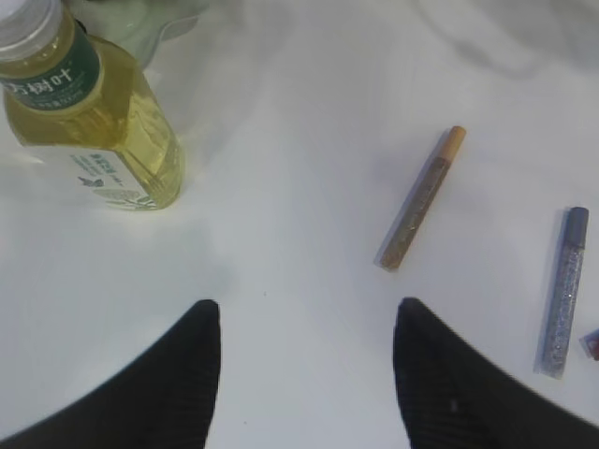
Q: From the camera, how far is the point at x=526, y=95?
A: Estimated at 39.1 cm.
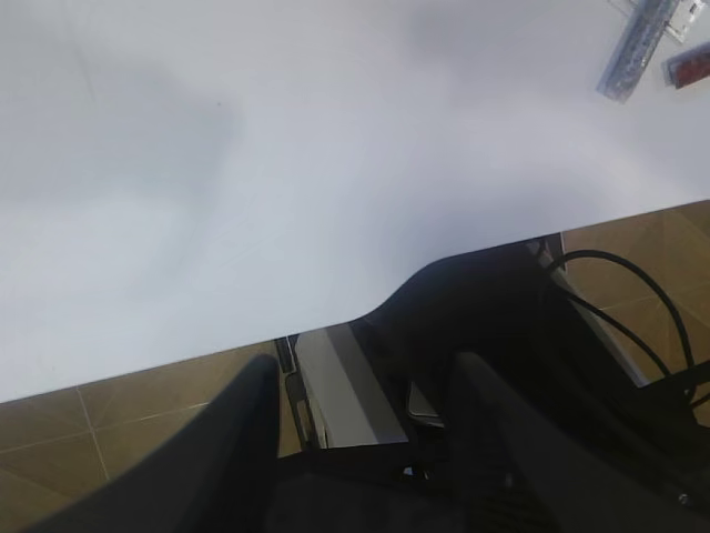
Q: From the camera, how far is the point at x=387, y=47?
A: Estimated at 28.3 cm.
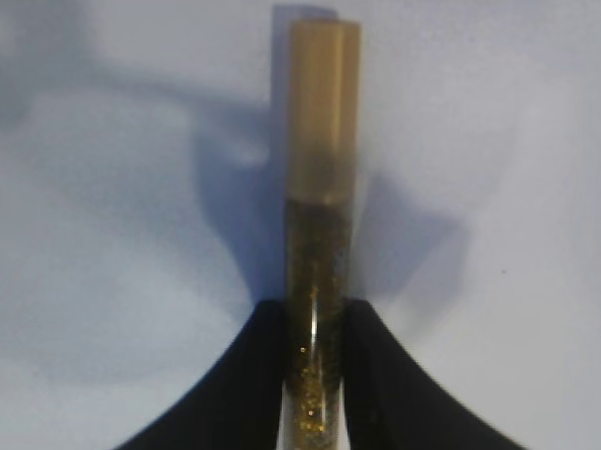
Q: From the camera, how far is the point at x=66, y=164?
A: Estimated at 9.8 cm.
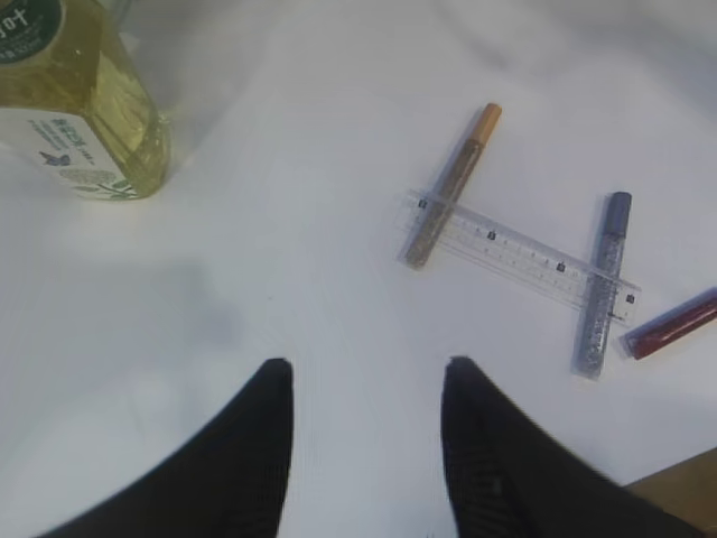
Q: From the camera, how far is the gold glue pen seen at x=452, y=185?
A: Estimated at 37.0 cm.
